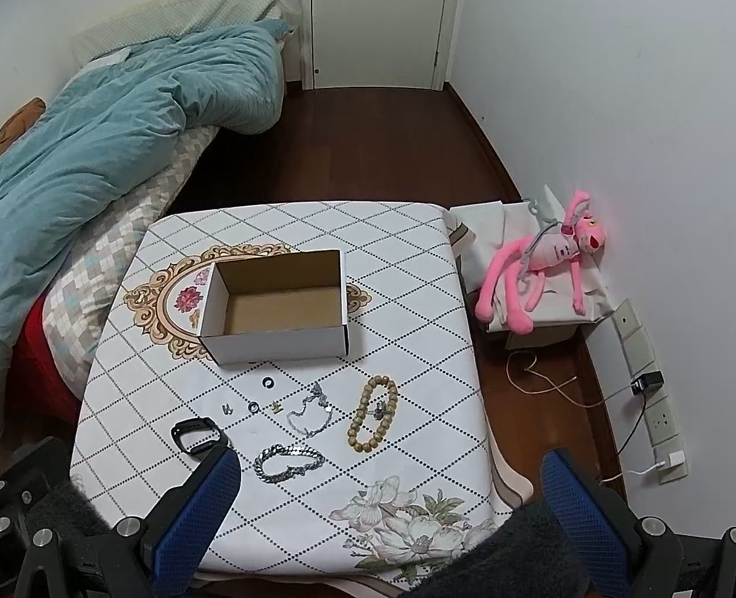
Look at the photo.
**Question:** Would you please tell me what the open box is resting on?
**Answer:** The open box is on the table covered with a white patterned cloth.

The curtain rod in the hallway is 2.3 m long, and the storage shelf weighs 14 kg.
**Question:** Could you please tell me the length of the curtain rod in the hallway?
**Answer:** 2.3 m

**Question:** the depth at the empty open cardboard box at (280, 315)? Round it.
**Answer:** Maybe 19 inches.

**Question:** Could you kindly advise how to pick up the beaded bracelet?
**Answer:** Grip it gently by the beads.

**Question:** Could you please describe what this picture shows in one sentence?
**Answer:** A bedroom with a table covered by a patterned cloth, holding an open box and several pieces of jewelry, with a bed to the left and a pink plush toy to the right.

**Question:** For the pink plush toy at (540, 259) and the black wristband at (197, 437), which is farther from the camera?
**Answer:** The pink plush toy, by depth.

